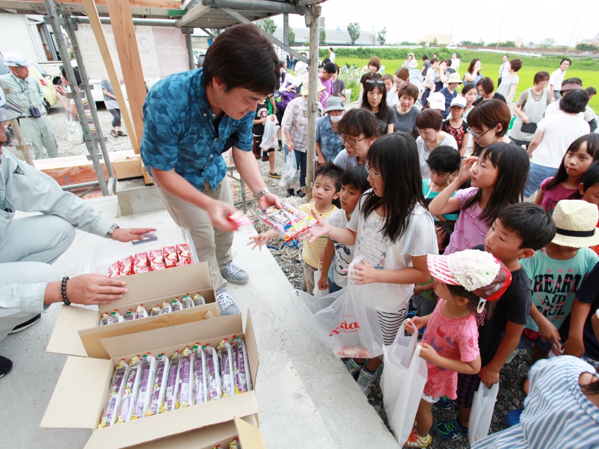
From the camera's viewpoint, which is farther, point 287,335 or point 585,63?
point 585,63

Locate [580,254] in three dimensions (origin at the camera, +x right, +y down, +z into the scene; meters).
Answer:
(1.61, 0.17, 1.75)

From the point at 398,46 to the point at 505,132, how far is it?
58.9 meters

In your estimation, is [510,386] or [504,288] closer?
[504,288]

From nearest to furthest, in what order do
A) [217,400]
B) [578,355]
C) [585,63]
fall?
[217,400]
[578,355]
[585,63]

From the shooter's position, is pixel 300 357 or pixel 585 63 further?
pixel 585 63

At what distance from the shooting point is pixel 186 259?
209 cm

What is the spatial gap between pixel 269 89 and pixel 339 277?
4.49 feet

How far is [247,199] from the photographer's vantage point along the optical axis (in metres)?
5.06

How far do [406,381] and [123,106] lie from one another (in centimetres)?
385

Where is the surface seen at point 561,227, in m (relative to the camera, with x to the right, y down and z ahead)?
(1.42, 0.01, 1.67)

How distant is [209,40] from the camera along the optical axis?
20.3 feet

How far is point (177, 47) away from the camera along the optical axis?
14.9 feet

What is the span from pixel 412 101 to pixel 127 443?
476 centimetres

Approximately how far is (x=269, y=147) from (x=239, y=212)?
4622 mm

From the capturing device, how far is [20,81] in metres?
5.77

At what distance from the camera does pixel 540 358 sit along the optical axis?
2219 millimetres

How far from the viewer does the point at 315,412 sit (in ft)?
5.54

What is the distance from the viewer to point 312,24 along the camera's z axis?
3.07 m

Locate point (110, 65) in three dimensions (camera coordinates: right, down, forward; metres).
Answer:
(-1.84, -1.55, 3.20)

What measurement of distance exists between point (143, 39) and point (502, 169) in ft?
15.0

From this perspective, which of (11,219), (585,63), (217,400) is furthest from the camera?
(585,63)

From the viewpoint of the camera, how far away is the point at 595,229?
176 centimetres
